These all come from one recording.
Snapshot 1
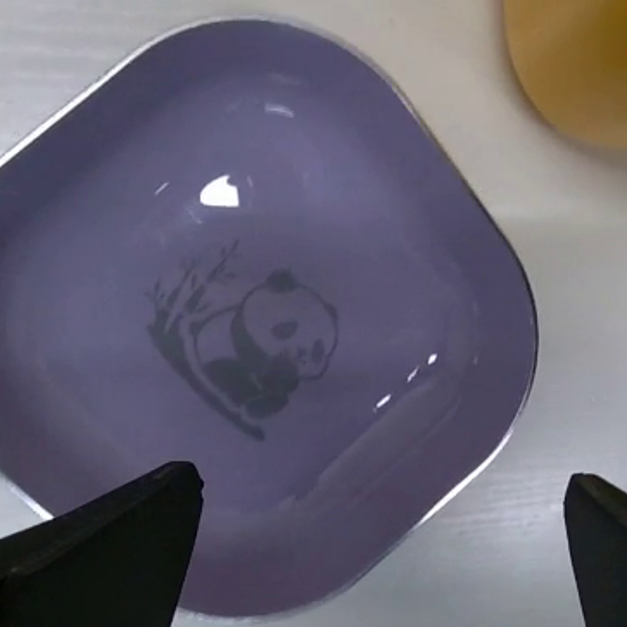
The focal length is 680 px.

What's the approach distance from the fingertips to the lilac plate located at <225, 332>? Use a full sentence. The along-axis distance from the fingertips to the lilac plate located at <225, 332> works out to 69 millimetres.
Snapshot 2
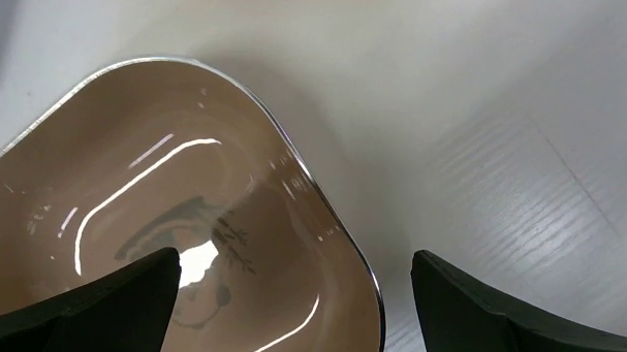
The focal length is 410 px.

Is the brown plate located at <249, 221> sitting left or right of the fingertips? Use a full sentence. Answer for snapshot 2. The side of the gripper that the brown plate located at <249, 221> is on is the left.
